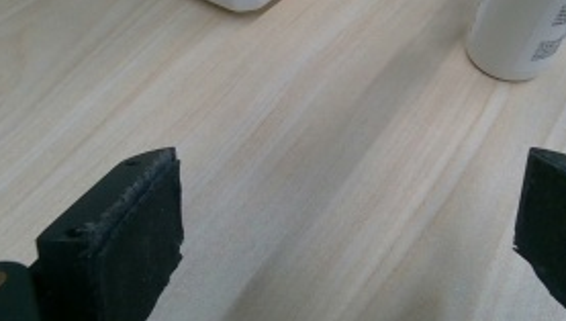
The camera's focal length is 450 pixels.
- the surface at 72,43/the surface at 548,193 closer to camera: The surface at 548,193.
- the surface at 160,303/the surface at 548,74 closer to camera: The surface at 160,303.
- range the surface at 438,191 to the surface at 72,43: 0.151 m.
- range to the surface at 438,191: 0.140 m.
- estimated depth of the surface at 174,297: 0.131 m.
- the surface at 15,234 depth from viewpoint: 0.144 m.
